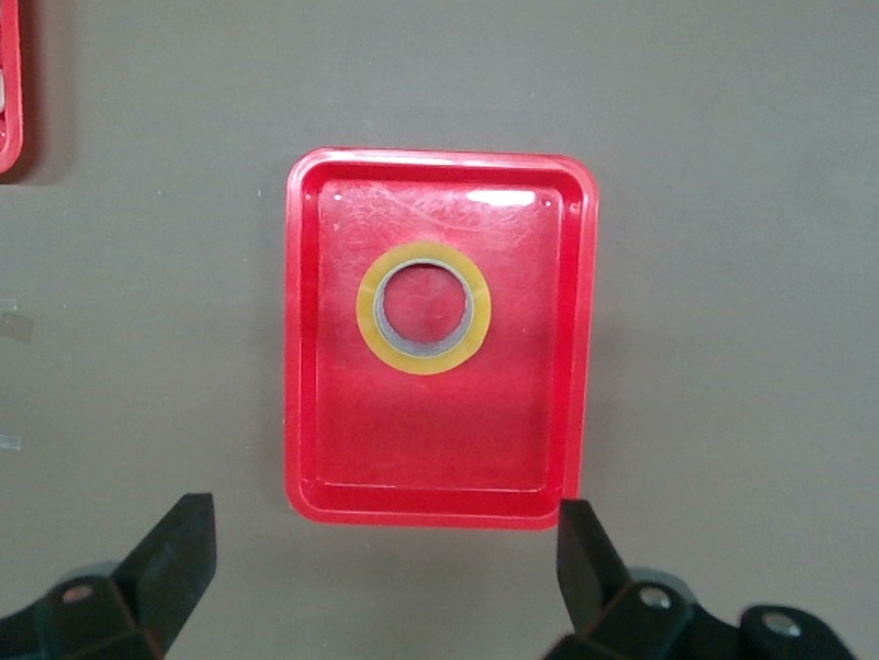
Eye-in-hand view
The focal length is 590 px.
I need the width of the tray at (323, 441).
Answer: About 26.5 cm
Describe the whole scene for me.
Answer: A shiny red rectangular tray sits on a plain grey surface with a yellow-edged roll of tape inside it. Two black gripper fingers reach in from the bottom corners. Part of another red object shows at the upper left edge, and small pale strips are stuck to the surface at the left.
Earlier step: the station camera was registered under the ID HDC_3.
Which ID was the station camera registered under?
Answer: The station camera was registered under HDC_3.
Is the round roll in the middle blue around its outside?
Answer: No, the outside of the roll is yellow.
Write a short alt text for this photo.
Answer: A roll of yellow tape lies in a red tray on a grey surface, with black gripper fingers at the bottom.
